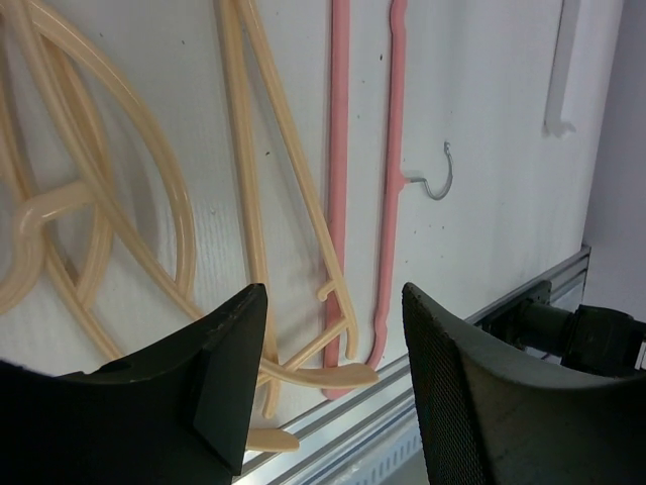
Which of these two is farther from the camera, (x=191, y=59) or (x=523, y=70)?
(x=523, y=70)

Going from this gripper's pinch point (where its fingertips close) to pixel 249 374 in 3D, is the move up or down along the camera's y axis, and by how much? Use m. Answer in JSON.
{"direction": "down", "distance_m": 0.022}

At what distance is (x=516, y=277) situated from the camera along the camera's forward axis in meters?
0.530

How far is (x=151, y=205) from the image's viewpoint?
7.73 inches

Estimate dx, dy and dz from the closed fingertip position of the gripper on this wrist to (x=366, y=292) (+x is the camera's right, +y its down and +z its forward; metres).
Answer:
(0.031, 0.021, 0.174)

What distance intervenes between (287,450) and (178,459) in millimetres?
223

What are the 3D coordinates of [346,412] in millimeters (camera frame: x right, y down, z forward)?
(16, 145, 336)

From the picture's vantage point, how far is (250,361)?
0.411ft

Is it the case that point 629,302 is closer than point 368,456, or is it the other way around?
point 368,456

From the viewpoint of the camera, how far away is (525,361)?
79 mm

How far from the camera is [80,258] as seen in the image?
0.584ft

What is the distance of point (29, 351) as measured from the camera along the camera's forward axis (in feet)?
0.568

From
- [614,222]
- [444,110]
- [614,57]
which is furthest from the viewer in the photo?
[614,222]

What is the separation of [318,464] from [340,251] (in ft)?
0.598

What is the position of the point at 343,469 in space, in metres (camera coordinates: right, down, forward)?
(0.014, 0.201, 0.348)

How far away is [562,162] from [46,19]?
1.988ft

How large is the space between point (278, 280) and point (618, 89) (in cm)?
71.0

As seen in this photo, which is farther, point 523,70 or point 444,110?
point 523,70

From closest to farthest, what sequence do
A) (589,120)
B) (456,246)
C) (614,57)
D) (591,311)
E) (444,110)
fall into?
(444,110), (456,246), (591,311), (589,120), (614,57)

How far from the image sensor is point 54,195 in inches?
5.93

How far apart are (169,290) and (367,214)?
0.165 m

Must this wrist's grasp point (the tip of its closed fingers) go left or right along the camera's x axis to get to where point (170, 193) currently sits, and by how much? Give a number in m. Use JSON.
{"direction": "left", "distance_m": 0.073}

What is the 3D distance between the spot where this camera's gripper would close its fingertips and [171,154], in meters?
0.095

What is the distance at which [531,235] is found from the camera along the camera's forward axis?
536 millimetres

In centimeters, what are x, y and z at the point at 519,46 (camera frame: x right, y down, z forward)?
(20.3, -20.8, 41.4)

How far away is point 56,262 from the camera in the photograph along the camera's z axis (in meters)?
0.166

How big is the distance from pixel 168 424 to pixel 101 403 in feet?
0.069
